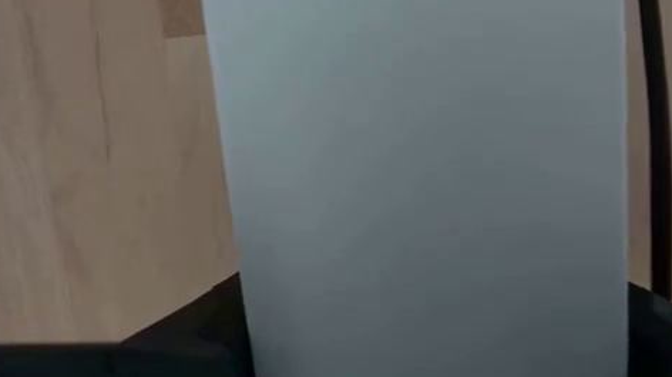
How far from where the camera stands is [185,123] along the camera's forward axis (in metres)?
0.14

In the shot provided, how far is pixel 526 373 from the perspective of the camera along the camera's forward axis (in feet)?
0.22

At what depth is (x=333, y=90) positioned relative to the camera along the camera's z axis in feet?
0.20

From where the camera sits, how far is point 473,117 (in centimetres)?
6.1

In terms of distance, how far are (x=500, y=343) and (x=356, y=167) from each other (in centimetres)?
3.3

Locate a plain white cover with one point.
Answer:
(412, 160)

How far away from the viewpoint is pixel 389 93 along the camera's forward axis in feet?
0.20

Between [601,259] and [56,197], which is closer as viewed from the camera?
[601,259]

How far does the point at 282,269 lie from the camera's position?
0.07 m

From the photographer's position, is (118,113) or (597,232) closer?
(597,232)

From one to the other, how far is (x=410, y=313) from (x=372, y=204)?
0.02 m

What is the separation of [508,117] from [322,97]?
0.083 feet

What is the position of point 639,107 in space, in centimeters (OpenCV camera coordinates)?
(7.8, -2.1, 11.2)

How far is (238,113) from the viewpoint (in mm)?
65

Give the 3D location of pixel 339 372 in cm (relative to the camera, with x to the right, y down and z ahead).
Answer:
(0.1, 2.7, 7.0)

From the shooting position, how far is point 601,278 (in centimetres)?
6.2

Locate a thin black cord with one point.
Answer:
[658,104]

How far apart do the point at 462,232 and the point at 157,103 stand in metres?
0.11
